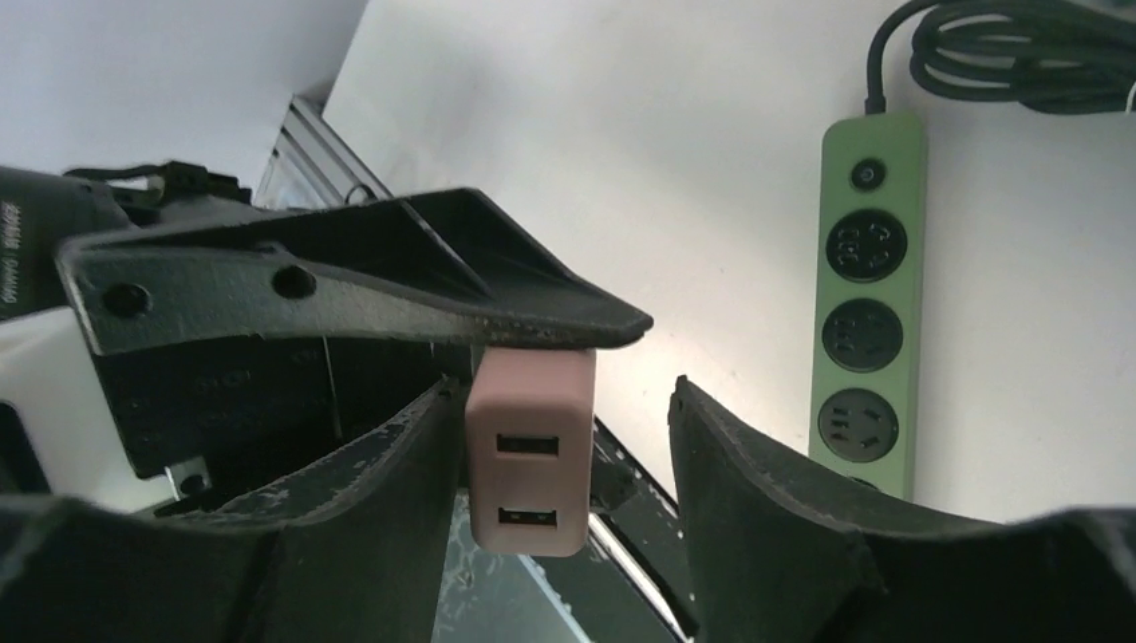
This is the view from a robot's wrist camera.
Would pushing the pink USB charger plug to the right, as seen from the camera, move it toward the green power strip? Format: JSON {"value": "yes"}
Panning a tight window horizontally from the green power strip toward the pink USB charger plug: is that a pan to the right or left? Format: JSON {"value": "left"}
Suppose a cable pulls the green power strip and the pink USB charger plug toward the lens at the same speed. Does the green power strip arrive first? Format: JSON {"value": "no"}
